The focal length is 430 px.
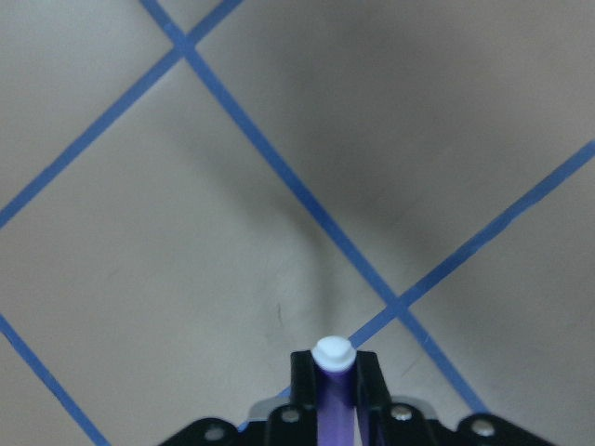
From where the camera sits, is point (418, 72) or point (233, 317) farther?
point (233, 317)

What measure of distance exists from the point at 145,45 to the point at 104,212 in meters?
0.12

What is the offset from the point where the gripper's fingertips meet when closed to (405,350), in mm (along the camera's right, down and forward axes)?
(65, 35, 156)

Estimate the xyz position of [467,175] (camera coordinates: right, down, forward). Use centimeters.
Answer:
(11.8, -3.5, 30.4)

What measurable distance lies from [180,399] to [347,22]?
0.30 meters

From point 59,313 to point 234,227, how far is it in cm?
15.0

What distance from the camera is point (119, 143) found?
12.37 inches

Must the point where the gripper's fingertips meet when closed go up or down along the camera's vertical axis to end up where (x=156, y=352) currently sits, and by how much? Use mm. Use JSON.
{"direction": "down", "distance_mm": 39}

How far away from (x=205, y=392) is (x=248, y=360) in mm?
41

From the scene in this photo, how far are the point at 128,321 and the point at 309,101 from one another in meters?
0.21

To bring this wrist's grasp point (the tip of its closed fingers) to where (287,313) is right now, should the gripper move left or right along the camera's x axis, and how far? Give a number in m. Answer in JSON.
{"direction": "left", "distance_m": 0.022}

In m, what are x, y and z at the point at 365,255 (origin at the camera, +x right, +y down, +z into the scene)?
(0.048, 0.023, 0.312)

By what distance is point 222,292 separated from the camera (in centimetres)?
32.0

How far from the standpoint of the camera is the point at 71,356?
1.079 feet

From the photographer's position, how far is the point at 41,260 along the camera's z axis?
324mm

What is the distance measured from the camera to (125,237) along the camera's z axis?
1.049ft

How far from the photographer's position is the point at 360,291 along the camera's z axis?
314 mm

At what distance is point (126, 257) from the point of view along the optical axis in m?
0.32

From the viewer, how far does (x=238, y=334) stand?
0.32 metres

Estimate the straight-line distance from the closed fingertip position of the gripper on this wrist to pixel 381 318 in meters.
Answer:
0.16

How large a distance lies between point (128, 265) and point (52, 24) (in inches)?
7.18

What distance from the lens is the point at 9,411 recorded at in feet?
1.10

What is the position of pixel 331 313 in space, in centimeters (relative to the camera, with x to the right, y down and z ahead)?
(2.3, 6.5, 31.6)

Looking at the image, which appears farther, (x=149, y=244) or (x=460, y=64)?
(x=149, y=244)
